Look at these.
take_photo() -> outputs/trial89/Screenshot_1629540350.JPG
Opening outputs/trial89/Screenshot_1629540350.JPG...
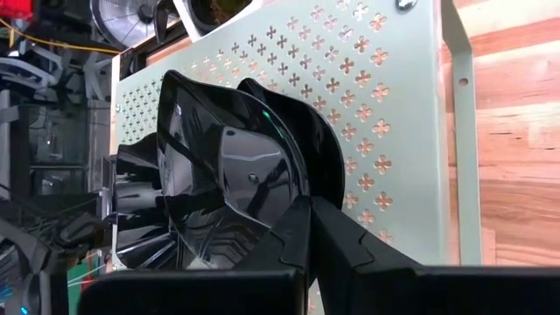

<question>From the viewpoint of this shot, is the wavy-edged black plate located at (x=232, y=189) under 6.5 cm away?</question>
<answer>nope</answer>
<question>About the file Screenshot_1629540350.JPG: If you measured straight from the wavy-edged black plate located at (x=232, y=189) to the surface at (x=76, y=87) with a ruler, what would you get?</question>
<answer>My estimate is 309.5 cm.</answer>
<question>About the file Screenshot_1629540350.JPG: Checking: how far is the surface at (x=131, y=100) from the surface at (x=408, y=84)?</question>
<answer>Around 27.0 cm.</answer>
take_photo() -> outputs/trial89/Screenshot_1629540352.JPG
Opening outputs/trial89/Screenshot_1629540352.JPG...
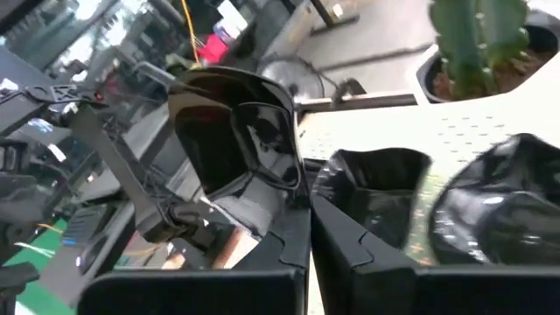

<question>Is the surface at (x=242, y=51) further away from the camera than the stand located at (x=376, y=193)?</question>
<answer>yep</answer>
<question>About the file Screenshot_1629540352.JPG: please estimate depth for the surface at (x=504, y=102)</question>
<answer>Its depth is about 21.1 cm.</answer>
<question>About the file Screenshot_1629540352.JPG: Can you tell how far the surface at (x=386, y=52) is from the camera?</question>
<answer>About 222.0 cm.</answer>
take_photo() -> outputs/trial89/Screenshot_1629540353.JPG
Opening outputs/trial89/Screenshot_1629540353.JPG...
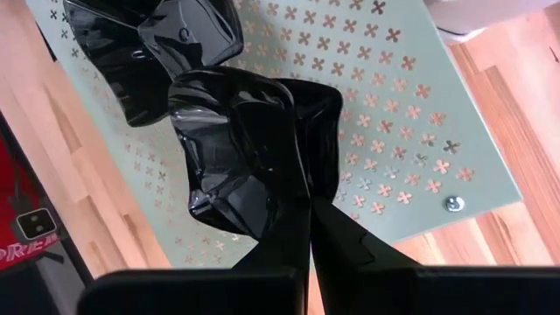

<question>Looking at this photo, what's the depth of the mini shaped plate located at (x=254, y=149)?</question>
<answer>Its depth is about 11.8 cm.</answer>
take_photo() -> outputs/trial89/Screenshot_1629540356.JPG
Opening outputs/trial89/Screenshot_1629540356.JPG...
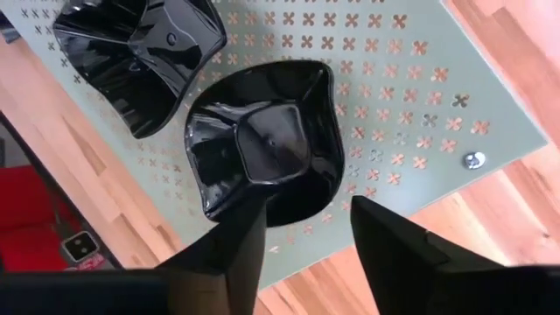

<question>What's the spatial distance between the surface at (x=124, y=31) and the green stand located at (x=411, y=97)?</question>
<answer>Looks like 17.1 cm.</answer>
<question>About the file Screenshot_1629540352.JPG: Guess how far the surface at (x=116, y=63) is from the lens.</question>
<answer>Maybe 314.7 cm.</answer>
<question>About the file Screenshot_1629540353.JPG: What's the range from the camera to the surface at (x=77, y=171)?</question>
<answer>Maybe 45.1 cm.</answer>
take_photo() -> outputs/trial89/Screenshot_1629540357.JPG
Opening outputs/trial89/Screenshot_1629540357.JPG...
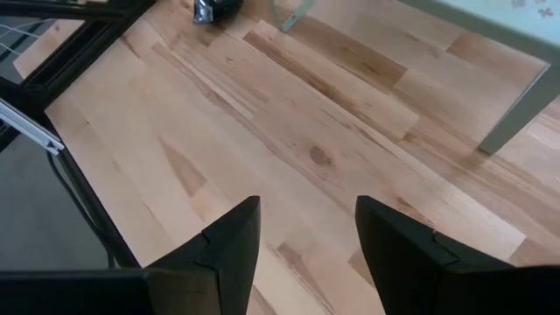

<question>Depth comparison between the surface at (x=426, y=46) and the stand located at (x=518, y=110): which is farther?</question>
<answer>The surface at (x=426, y=46), it's more distant.</answer>
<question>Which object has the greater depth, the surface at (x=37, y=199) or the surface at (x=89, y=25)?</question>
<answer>The surface at (x=89, y=25) is the more distant one.</answer>
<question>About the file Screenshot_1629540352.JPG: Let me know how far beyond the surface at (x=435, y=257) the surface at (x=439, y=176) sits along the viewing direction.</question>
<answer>5.9 cm, approximately.</answer>
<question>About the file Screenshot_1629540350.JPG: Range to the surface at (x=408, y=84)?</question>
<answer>Close to 11.7 cm.</answer>
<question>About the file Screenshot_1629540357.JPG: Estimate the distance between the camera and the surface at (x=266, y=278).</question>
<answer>Somewhere near 30.7 cm.</answer>
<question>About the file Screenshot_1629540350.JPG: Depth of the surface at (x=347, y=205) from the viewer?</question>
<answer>About 13.3 cm from the camera.</answer>
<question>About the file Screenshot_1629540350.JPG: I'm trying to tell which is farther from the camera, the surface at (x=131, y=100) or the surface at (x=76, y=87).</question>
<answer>The surface at (x=76, y=87) is deeper.</answer>
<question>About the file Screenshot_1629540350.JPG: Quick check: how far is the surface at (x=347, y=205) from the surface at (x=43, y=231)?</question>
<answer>approx 56.9 cm</answer>
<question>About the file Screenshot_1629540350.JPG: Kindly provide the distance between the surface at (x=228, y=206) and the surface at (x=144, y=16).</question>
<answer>The distance is about 198.3 cm.</answer>
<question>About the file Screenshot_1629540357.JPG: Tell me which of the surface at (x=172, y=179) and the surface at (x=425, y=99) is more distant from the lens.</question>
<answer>It's the surface at (x=172, y=179).</answer>
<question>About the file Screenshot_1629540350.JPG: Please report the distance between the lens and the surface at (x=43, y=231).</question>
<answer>That's 47.7 cm.</answer>
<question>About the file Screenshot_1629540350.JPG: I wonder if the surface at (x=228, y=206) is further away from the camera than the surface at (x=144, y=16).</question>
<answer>nope</answer>
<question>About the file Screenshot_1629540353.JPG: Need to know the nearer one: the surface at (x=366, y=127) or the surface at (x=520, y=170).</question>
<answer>That would be the surface at (x=366, y=127).</answer>
